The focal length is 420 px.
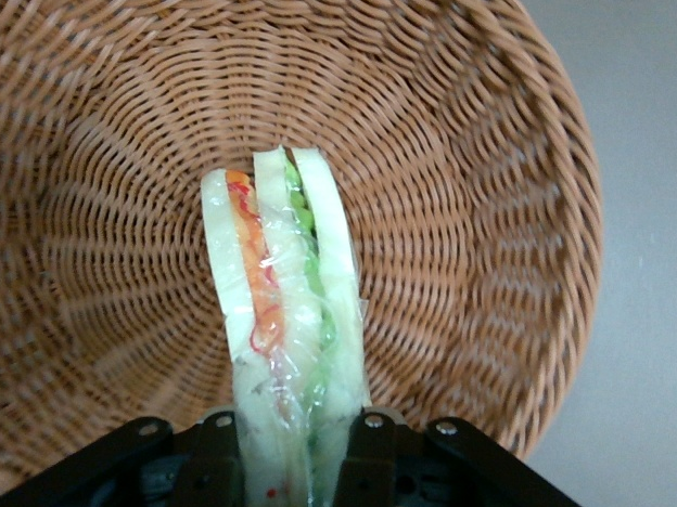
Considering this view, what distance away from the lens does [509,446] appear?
0.174 m

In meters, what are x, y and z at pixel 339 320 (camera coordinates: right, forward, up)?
(0.000, 0.135, -0.021)

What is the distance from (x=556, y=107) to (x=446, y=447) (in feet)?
0.424

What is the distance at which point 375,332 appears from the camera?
21.4 centimetres

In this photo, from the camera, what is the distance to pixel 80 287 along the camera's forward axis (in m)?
0.212

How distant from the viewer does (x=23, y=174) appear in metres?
0.199

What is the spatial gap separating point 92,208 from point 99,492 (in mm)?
155

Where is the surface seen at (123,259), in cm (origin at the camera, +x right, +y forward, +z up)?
(-10.7, 21.0, -0.3)

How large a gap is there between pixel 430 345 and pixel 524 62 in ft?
0.441

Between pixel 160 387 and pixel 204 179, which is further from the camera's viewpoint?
pixel 160 387

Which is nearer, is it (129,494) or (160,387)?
(129,494)

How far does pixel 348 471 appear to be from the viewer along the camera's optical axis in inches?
3.54

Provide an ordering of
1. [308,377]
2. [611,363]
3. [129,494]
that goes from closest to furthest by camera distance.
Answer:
1. [129,494]
2. [308,377]
3. [611,363]

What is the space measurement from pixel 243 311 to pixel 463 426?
0.235ft

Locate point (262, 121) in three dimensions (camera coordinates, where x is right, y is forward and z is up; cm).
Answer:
(-3.6, 20.1, 6.3)

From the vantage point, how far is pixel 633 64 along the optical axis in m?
0.215

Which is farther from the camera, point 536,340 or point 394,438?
point 536,340

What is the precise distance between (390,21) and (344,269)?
114mm

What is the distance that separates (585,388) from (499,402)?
85mm

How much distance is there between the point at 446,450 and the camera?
0.321 feet

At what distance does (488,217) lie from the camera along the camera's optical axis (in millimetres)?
200

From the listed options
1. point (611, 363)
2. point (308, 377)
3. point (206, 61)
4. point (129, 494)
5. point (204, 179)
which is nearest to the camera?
point (129, 494)

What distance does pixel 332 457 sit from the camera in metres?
0.105
